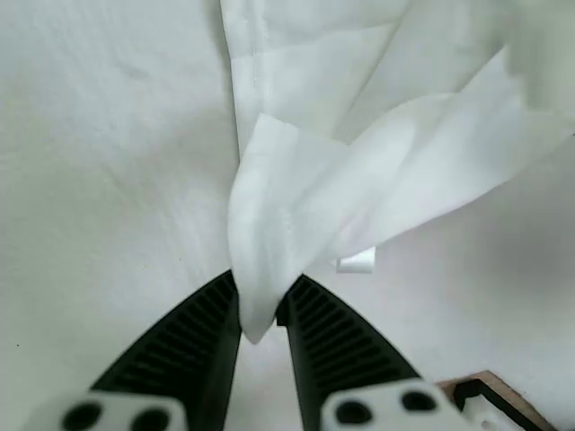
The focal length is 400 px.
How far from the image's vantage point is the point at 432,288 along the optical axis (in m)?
0.220

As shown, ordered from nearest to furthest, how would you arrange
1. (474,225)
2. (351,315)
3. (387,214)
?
(351,315), (387,214), (474,225)

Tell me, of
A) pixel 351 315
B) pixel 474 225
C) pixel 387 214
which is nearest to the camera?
pixel 351 315

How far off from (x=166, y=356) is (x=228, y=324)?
0.064 feet

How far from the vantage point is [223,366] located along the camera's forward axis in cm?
9.9

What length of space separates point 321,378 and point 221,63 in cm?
16.8

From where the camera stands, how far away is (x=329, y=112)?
7.97 inches

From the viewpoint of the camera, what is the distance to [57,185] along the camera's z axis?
0.760 ft

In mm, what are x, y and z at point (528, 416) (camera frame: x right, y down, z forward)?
(139, 116, 233)

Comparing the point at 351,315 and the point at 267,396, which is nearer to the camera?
the point at 351,315

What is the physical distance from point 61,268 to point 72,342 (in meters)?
0.049

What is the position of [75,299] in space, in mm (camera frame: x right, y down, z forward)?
(-129, 51, 247)

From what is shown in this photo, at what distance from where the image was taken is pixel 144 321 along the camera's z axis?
245 mm

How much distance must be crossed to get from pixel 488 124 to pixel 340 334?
0.407ft

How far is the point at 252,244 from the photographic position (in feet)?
0.440

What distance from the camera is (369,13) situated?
0.191 meters

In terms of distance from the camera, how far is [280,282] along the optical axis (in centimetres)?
12.8

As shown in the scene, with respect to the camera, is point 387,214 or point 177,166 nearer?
point 387,214

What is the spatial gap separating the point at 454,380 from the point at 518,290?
0.062 meters

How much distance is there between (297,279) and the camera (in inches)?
5.07

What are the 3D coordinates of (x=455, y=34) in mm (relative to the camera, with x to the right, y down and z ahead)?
(78, -84, 189)

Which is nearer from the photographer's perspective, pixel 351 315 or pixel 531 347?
pixel 351 315

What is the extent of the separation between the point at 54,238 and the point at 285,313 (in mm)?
180
